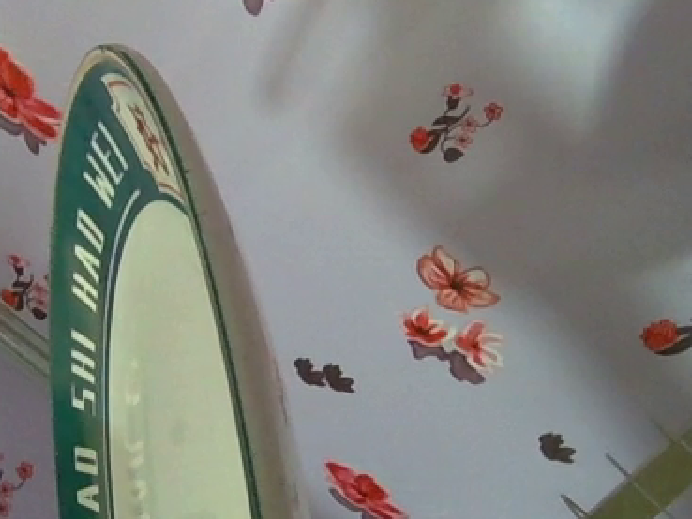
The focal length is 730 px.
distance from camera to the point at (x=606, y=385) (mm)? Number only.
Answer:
612
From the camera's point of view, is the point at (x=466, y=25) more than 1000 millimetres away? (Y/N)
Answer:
N
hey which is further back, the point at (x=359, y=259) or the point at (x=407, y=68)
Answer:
point at (x=359, y=259)
